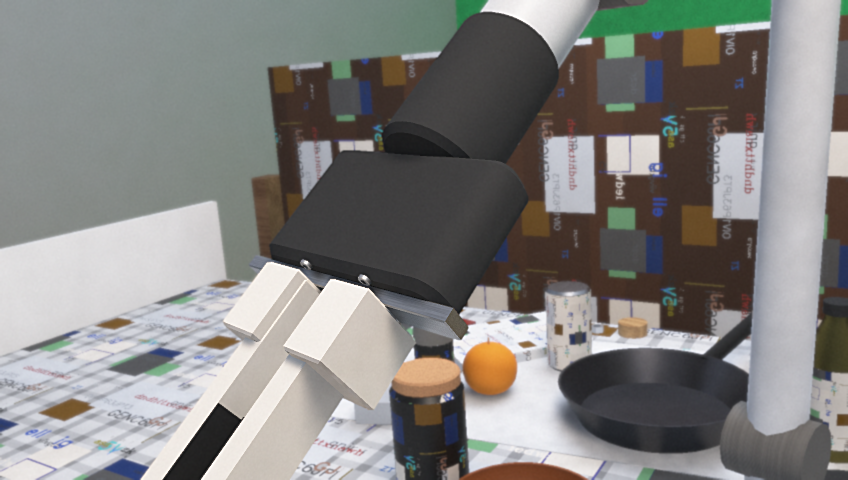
### Find the depth of the cylinder at pixel (632, 328). Give it in centimetres.
119.8

### Find the depth of point (532, 177). Give it in centimetres.
157.0

### Tell me which of point (678, 338) and the pan at pixel (658, 394) is more distant from the lens.
point (678, 338)

### Tell me how far into the scene the can at pixel (568, 323) sits, measured from the camera. Give it in centimetres.
106.3

### At what distance from the camera does the jar at pixel (429, 421) appear? Give it in centimetres.
72.8

